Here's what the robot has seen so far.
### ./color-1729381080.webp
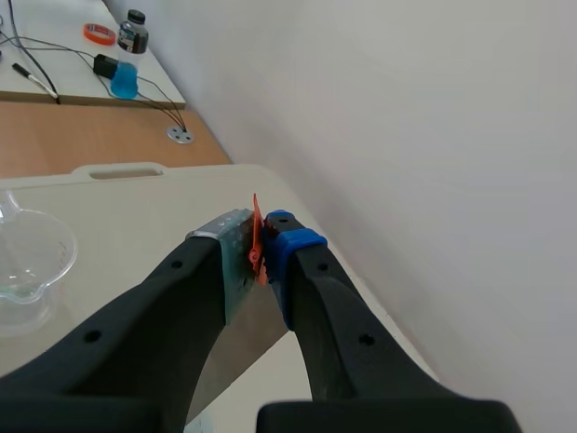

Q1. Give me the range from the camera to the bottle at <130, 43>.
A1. About 88.9 centimetres

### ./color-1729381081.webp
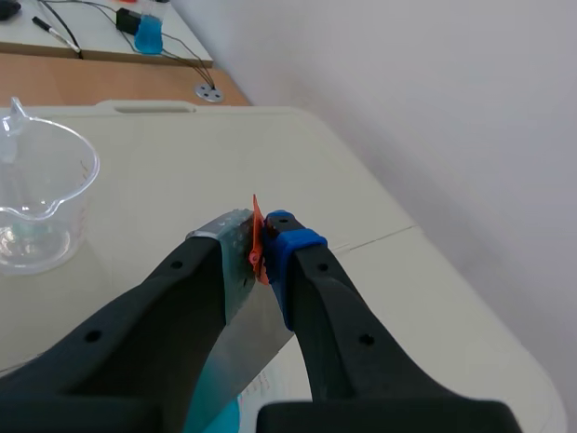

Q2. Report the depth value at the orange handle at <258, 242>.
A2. About 12.8 centimetres

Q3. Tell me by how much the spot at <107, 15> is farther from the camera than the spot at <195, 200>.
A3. About 58.7 centimetres

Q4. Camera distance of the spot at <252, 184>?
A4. About 43.2 centimetres

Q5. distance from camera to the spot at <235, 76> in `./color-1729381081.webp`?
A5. About 100.8 centimetres

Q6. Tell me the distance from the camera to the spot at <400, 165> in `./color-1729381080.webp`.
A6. About 65.2 centimetres

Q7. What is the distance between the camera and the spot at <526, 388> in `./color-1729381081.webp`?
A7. About 37.7 centimetres

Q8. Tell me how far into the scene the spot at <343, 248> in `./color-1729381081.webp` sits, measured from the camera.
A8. About 41.6 centimetres

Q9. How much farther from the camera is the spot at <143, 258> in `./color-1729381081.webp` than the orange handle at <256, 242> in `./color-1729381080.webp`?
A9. 18.8 centimetres

